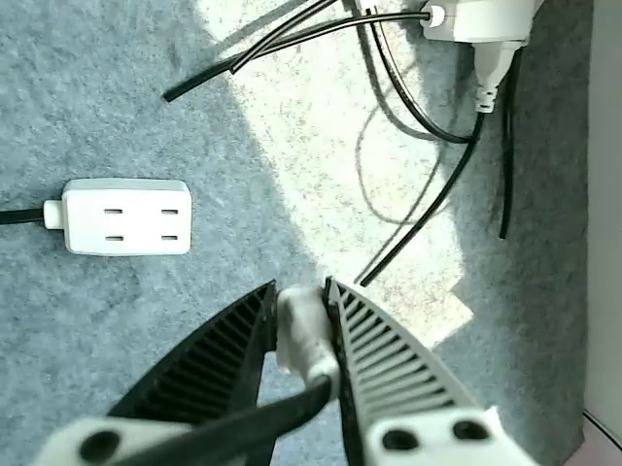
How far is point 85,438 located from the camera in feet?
0.226

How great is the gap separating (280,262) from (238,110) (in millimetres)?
98

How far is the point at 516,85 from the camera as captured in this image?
0.325 meters

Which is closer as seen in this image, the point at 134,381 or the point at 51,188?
the point at 51,188

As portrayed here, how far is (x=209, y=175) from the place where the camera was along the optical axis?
0.232 m

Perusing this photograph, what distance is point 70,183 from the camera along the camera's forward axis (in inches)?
7.51

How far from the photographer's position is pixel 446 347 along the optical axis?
1.346ft

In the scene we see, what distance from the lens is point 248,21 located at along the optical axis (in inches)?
8.50

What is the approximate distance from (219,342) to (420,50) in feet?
0.784

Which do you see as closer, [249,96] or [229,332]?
[229,332]

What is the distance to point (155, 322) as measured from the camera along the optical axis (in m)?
0.245

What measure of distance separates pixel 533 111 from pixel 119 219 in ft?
1.030

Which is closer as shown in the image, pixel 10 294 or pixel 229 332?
pixel 229 332

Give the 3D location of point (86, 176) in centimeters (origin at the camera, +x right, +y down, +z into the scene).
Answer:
(-10.2, -2.7, 20.0)

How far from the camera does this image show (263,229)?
26.2cm

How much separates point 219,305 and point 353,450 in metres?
0.193

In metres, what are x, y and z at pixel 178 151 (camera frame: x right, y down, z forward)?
(-0.067, -0.041, 0.219)

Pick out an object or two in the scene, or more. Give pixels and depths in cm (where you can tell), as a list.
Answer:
- white plug (299, 335): 11.5 cm
- white outlet block (127, 216): 19.9 cm
- black cord (255, 420)
- grey carpet (98, 97): 19.2 cm
